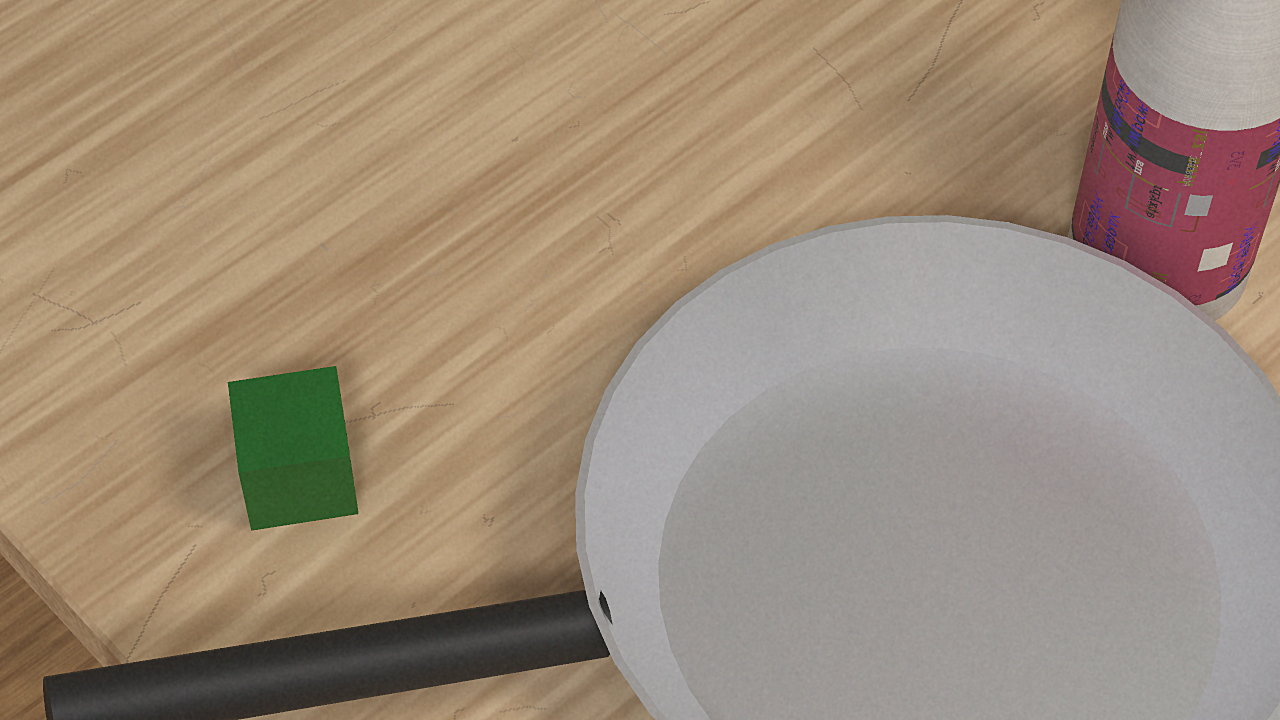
the cube measured width ... 3.7 cm
the cube distance to camera ... 86.6 cm
